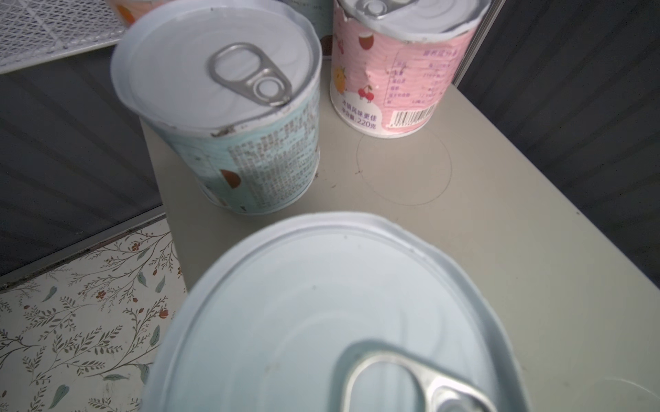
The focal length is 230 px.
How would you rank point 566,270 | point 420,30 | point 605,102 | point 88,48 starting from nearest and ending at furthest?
point 420,30, point 566,270, point 88,48, point 605,102

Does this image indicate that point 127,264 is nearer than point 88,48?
No

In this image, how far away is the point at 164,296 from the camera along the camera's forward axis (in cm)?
43.6

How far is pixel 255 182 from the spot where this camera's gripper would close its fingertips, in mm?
68

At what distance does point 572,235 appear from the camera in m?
0.13

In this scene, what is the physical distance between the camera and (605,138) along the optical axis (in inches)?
18.24

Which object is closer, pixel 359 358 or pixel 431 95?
pixel 359 358

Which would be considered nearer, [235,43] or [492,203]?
[235,43]

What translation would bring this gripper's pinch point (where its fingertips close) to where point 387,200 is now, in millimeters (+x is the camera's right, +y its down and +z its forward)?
(34, -54, 42)

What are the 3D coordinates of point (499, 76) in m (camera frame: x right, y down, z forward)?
(0.433, -0.312, 0.593)

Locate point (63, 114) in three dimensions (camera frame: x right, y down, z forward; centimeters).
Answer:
(-36.2, -11.7, 31.4)

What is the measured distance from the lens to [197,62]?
8.6 centimetres

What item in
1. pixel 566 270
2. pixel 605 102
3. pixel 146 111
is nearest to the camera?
pixel 146 111

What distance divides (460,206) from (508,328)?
0.06m

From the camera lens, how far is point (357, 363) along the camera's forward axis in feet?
0.24

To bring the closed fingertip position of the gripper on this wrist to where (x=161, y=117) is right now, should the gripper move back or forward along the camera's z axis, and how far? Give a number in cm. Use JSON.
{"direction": "back", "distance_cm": 2.0}

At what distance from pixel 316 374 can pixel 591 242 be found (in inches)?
6.39

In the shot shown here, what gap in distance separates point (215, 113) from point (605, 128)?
0.70 metres

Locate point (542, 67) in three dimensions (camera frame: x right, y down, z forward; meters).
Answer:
(0.465, -0.285, 0.506)

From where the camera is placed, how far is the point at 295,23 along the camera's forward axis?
98 millimetres

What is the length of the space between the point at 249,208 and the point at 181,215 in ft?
0.13

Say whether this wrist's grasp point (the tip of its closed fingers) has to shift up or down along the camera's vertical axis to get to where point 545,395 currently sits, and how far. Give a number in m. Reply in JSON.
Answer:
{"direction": "down", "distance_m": 0.027}

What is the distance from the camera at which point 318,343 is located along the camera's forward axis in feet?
0.27

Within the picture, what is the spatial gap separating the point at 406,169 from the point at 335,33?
0.265 feet

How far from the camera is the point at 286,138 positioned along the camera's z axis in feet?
0.30

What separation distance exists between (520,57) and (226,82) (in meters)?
0.71

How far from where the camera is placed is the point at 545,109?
1.744ft
